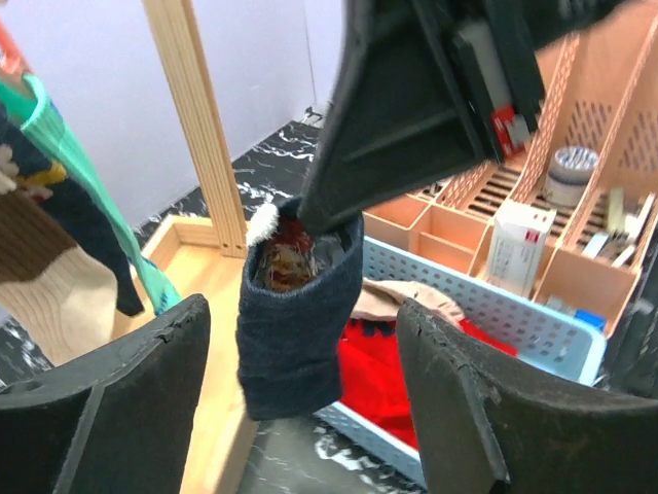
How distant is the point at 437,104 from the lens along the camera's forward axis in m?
0.17

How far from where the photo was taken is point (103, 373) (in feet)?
0.26

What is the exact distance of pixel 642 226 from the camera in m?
0.61

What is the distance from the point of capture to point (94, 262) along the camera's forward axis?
1.082 ft

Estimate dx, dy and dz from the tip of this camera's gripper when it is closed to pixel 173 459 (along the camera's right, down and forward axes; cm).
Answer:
(-2.9, 3.4, -4.1)

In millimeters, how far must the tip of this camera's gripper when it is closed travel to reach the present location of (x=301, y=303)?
41

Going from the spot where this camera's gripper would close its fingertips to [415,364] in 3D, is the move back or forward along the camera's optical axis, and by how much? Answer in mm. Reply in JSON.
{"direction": "back", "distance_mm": 26}

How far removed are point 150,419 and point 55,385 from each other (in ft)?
0.09

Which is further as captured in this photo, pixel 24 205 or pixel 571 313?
pixel 571 313

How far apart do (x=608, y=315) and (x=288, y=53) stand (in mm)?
736

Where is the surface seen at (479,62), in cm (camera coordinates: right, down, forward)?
(5.0, -6.1, 15.0)

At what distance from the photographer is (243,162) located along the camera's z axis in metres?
0.88

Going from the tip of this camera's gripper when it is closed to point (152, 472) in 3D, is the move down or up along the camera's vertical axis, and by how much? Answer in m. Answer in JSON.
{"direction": "down", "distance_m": 0.030}

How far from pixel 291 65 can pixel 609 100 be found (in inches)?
22.88

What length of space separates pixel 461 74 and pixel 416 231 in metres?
0.44

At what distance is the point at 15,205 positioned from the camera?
26.0 cm

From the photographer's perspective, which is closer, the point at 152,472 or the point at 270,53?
the point at 152,472

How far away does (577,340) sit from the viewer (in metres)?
0.46

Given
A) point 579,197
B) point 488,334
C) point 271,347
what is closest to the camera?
point 271,347

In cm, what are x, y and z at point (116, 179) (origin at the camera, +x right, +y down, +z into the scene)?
(-34.6, -11.0, 70.7)

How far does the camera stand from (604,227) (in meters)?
0.64

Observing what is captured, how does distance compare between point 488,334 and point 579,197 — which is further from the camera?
point 579,197

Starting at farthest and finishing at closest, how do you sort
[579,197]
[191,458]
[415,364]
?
[579,197] → [191,458] → [415,364]

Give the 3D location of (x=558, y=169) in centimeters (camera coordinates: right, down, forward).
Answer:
(33.8, -11.4, 66.8)

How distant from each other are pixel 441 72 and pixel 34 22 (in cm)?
60.5

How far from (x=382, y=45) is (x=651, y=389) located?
52.9cm

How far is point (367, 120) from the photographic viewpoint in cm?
17.6
